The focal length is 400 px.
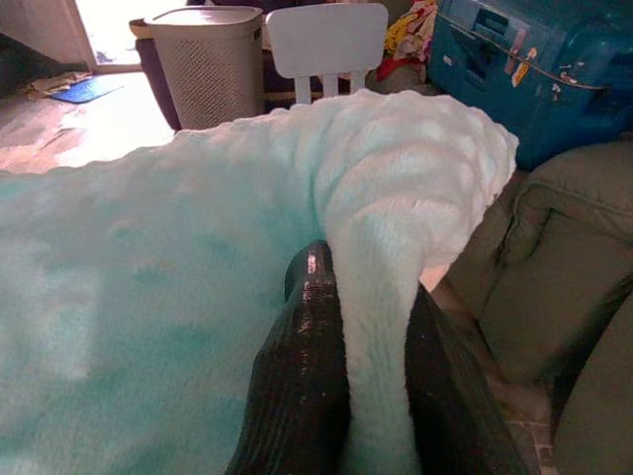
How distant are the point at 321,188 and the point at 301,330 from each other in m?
0.05

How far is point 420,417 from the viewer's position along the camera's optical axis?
0.06 metres

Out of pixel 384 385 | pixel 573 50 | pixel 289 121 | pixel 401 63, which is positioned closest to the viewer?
pixel 384 385

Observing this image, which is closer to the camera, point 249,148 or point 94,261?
point 94,261

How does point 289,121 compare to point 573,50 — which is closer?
point 289,121

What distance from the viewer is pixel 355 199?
3.36 inches

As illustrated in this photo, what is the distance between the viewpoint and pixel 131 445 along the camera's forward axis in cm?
7.5

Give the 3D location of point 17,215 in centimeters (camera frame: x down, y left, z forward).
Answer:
(-0.6, 9.3, 12.5)

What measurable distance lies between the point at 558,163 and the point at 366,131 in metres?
0.65

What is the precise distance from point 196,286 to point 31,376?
37 mm

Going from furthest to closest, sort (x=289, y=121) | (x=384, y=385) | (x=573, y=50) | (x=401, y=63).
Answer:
(x=401, y=63) > (x=573, y=50) > (x=289, y=121) > (x=384, y=385)

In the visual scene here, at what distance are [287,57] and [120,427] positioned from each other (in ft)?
4.01

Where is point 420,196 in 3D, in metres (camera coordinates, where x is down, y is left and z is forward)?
(-0.008, -0.021, 0.082)

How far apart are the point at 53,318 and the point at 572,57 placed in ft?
2.54

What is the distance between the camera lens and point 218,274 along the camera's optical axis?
0.10m

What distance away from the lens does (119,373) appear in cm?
8.3

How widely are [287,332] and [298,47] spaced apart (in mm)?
1230

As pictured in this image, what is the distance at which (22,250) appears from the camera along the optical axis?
0.362ft

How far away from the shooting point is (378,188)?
0.09 metres

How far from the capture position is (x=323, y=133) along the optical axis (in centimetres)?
12.3

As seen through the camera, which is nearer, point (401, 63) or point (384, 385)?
point (384, 385)

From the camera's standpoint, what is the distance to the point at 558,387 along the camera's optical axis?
2.984ft

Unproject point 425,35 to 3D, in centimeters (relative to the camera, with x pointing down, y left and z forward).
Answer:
(-61.6, -33.7, 124.5)
